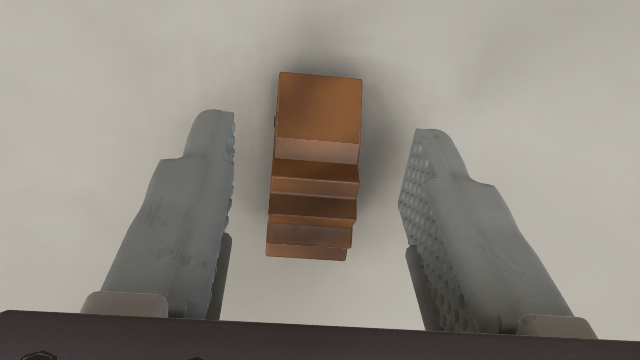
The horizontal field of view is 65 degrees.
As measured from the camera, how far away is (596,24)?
6.68 inches

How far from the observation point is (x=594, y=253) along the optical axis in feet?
0.737

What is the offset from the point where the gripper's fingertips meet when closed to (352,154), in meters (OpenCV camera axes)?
(0.010, -0.002, 0.009)

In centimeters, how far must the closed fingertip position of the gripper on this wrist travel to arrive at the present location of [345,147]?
1.2

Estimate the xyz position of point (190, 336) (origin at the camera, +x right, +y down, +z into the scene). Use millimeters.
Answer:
(-16, 20, 63)

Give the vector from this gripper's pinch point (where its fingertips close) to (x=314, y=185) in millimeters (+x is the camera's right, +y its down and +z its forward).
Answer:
(-2, 8, 4)

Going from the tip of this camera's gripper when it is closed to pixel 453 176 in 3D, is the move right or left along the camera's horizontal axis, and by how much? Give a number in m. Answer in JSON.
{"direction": "right", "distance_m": 0.033}

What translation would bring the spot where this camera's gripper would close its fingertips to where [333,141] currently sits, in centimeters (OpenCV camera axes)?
(0.4, -0.6, 0.7)

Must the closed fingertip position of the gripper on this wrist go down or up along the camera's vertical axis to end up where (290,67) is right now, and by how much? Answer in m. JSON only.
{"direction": "up", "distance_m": 0.033}

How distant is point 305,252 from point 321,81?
0.190ft

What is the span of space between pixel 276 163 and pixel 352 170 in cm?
2.4

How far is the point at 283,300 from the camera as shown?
234 millimetres

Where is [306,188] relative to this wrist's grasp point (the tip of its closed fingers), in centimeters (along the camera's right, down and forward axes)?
(-0.5, 0.9, 0.5)

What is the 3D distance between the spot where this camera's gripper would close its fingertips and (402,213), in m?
0.030

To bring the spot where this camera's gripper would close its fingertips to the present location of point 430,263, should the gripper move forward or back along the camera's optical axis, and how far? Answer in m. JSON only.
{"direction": "back", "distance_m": 0.028}

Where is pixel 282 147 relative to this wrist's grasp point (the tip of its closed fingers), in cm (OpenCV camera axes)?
(-1.2, -0.4, 0.7)

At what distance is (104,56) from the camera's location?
17.0 cm

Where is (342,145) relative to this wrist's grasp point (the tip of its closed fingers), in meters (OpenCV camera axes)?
(0.007, -0.005, 0.008)

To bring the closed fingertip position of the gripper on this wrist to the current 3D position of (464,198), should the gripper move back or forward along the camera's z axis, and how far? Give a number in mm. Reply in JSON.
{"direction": "back", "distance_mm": 37}

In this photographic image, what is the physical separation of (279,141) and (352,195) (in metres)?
0.029
